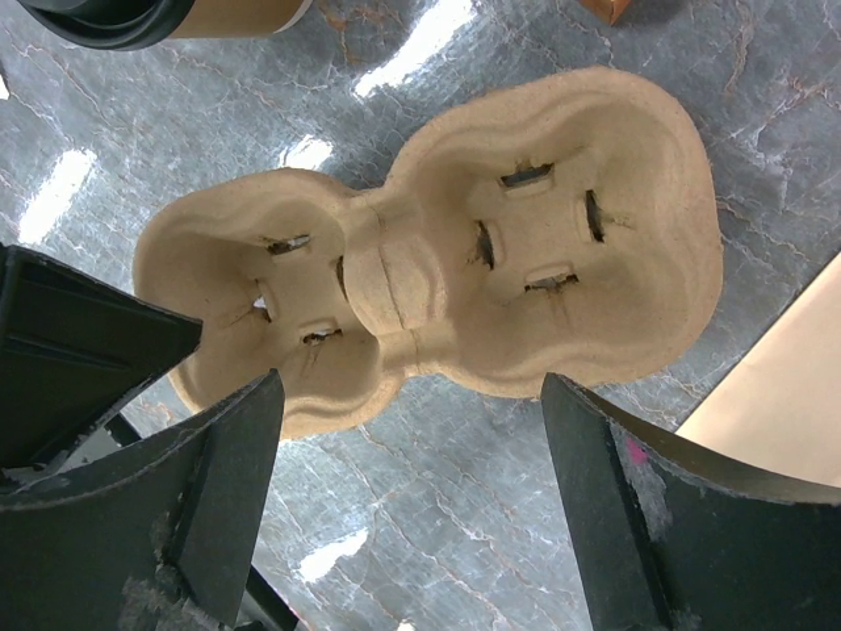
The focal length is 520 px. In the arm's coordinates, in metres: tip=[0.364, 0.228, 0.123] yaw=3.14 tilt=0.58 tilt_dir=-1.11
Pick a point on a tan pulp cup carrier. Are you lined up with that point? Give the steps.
Tan pulp cup carrier: pixel (535, 239)
Spot straight below the gripper: (445, 335)
Offset right in the image ≈ 0.028 m
Offset up in the image ≈ 0.028 m
Image right, in the arm's axes = (cos(yaw), sin(yaw)) = (cos(3.14), sin(3.14)) = (-1.000, 0.002)
Image up, in the arm's axes = (-sin(yaw), cos(yaw)) = (-0.002, -1.000)
Move = offset right × image right + offset up × image up = 0.028 × (-1.000, 0.002) + 0.028 × (-0.002, -1.000) = (-0.028, -0.028) m
Target = tip + move = (0.364, 0.228) + (-0.028, -0.028) = (0.336, 0.200) m
Length of the move = √((-0.028)² + (-0.028)²) = 0.040 m
Lined up (within 0.02 m)? 0.040 ≥ 0.02, so no
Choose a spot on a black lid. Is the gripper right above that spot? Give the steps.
Black lid: pixel (103, 25)
Spot straight below the gripper: (445, 335)
Offset right in the image ≈ -0.101 m
Offset up in the image ≈ 0.102 m
Image right, in the arm's axes = (cos(yaw), sin(yaw)) = (cos(3.14), sin(3.14)) = (-1.000, 0.002)
Image up, in the arm's axes = (-sin(yaw), cos(yaw)) = (-0.002, -1.000)
Move = offset right × image right + offset up × image up = -0.101 × (-1.000, 0.002) + 0.102 × (-0.002, -1.000) = (0.101, -0.102) m
Target = tip + move = (0.364, 0.228) + (0.101, -0.102) = (0.465, 0.126) m
Length of the move = √(0.101² + (-0.102)²) = 0.144 m
Lined up (within 0.02 m)? 0.144 ≥ 0.02, so no
